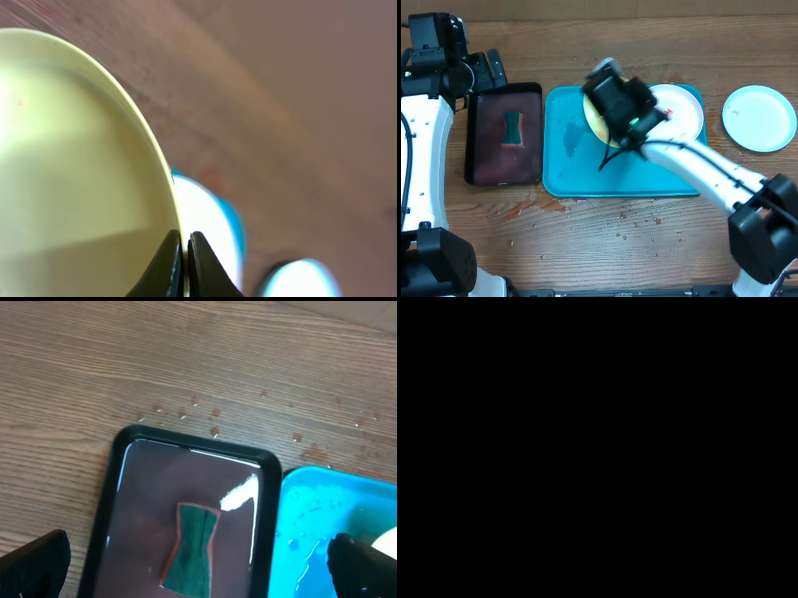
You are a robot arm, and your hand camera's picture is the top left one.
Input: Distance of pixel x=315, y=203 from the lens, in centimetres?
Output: 46.4
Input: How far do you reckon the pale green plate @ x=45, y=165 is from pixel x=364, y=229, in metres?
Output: 0.617
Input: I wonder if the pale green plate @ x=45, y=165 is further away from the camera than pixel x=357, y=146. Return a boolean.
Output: false
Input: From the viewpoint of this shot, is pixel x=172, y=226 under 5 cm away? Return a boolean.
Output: false
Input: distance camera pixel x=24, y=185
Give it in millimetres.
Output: 131
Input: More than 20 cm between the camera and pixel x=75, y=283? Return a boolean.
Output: false
